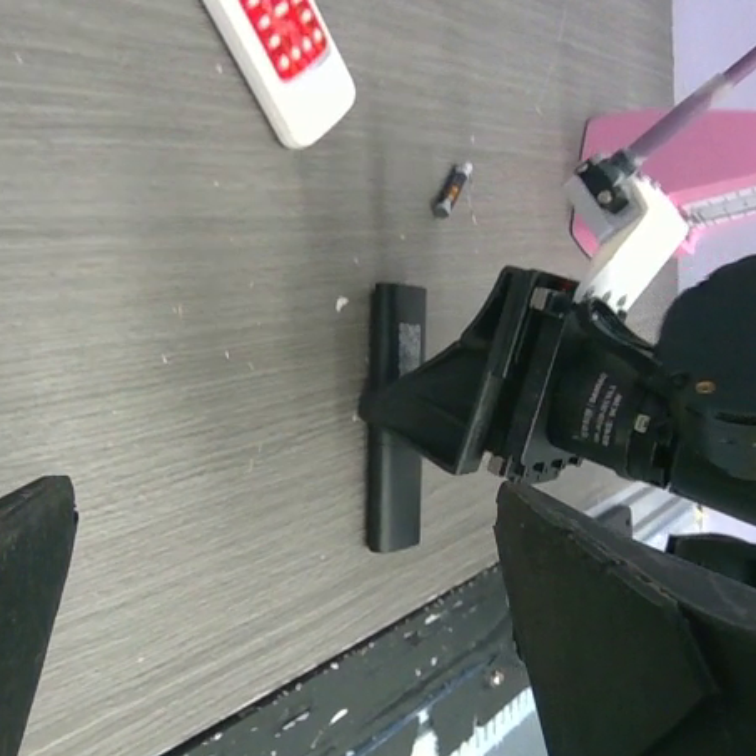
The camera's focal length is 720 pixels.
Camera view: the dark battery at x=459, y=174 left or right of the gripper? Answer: Right
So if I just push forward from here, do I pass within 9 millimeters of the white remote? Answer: Nope
